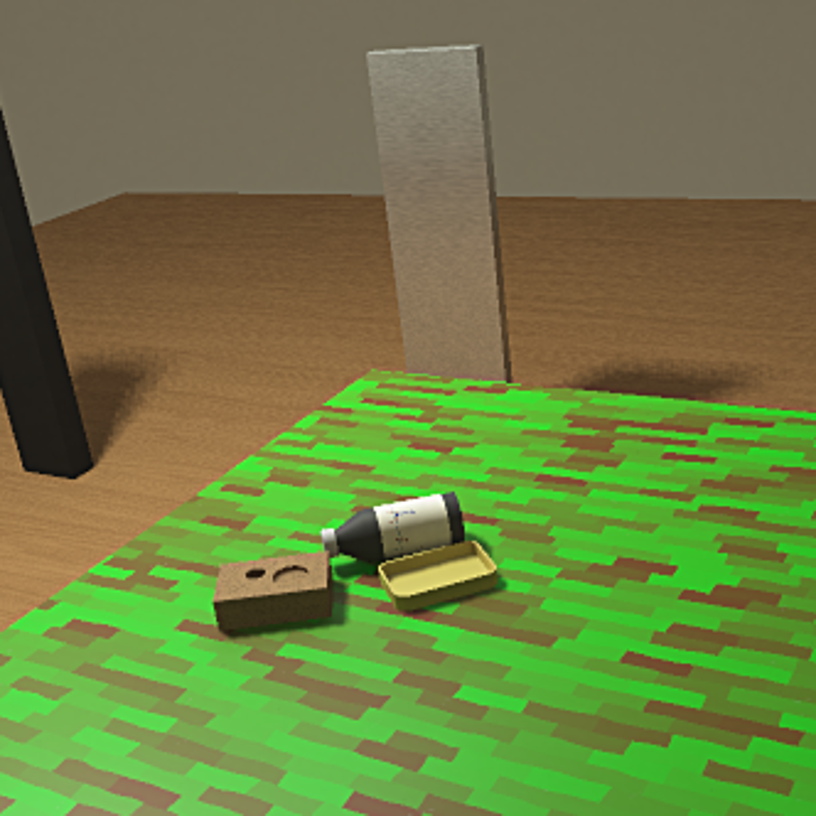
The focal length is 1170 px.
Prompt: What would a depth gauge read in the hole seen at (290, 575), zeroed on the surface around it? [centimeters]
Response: 0.6

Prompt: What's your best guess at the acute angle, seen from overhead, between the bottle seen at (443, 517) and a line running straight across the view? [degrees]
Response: 11

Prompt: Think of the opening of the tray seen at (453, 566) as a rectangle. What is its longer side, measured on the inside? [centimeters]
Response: 10.2

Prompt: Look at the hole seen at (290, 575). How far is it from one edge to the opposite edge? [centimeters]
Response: 3.6

